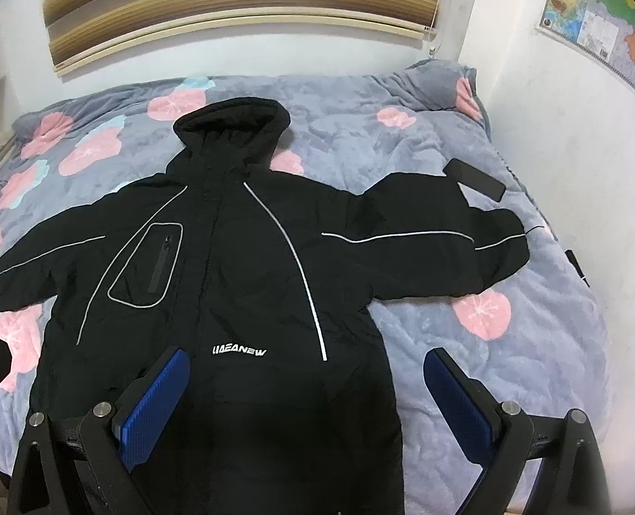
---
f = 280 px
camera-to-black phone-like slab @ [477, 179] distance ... 0.59 meters
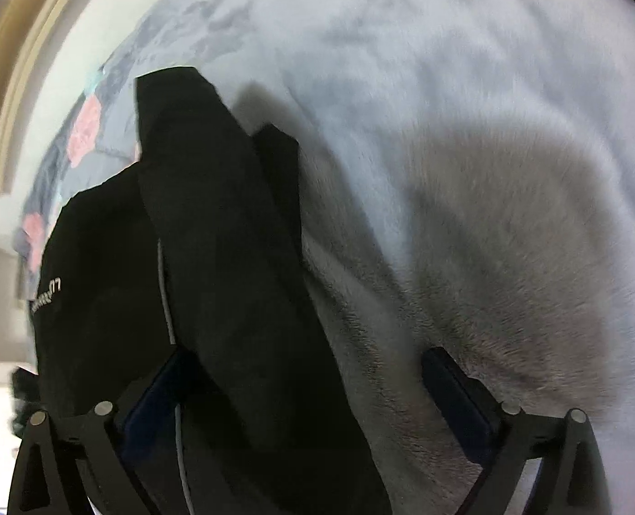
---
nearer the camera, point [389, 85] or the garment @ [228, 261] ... the garment @ [228, 261]
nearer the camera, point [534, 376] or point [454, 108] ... point [534, 376]
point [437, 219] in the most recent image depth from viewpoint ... 0.10 meters
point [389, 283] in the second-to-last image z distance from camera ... 0.38 meters
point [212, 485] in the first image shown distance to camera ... 0.22 meters
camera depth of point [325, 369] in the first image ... 0.32 meters
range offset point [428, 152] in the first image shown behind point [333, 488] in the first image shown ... 0.41 meters
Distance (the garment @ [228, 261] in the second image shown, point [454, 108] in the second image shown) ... 0.11 meters
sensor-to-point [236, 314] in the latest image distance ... 0.09 meters
